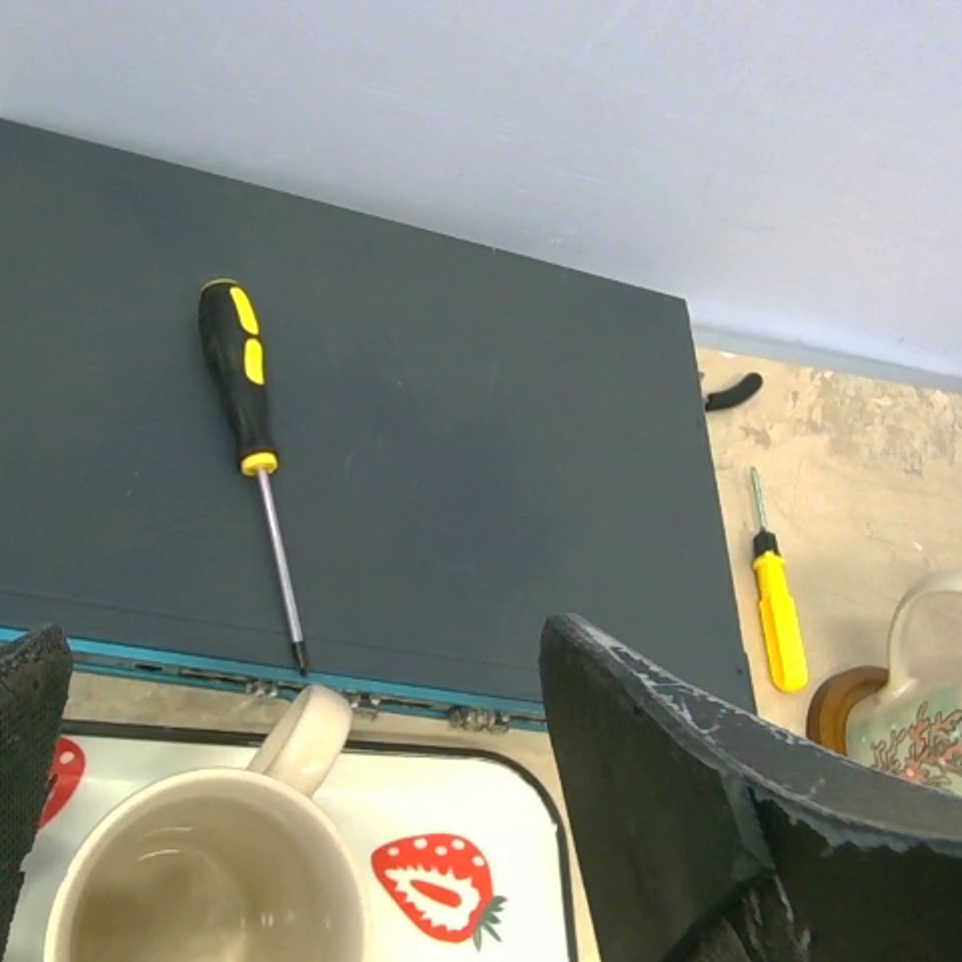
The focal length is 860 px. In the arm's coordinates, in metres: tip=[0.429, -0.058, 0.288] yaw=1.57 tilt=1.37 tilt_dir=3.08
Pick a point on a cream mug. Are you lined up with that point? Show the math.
Cream mug: pixel (209, 872)
Spot straight below the gripper: (199, 785)
Error right in the image ≈ 0.021 m
Error up in the image ≈ -0.013 m
Image right, in the arm's axes = (cos(yaw), sin(yaw)) = (cos(1.57), sin(1.57)) = (0.001, 1.000)
Image up, in the arm's axes = (-sin(yaw), cos(yaw)) = (-1.000, 0.001)
Move = error right × image right + error up × image up = 0.021 × (0.001, 1.000) + (-0.013) × (-1.000, 0.001) = (0.013, 0.021) m
Goal = tip + move = (0.429, -0.058) + (0.013, 0.021) = (0.442, -0.037) m
Length of the move = √(0.013² + 0.021²) = 0.025 m
Lined up (within 0.02 m)? 0.025 ≥ 0.02, so no
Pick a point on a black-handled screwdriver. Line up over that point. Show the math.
Black-handled screwdriver: pixel (233, 349)
Spot straight below the gripper: (199, 785)
Error right in the image ≈ 0.006 m
Error up in the image ≈ 0.216 m
Image right, in the arm's axes = (cos(yaw), sin(yaw)) = (cos(1.57), sin(1.57)) = (0.001, 1.000)
Image up, in the arm's axes = (-sin(yaw), cos(yaw)) = (-1.000, 0.001)
Move = error right × image right + error up × image up = 0.006 × (0.001, 1.000) + 0.216 × (-1.000, 0.001) = (-0.216, 0.006) m
Goal = tip + move = (0.429, -0.058) + (-0.216, 0.006) = (0.213, -0.052) m
Length of the move = √((-0.216)² + 0.006²) = 0.216 m
Lined up before moving (within 0.02 m)? 0.216 ≥ 0.02, so no
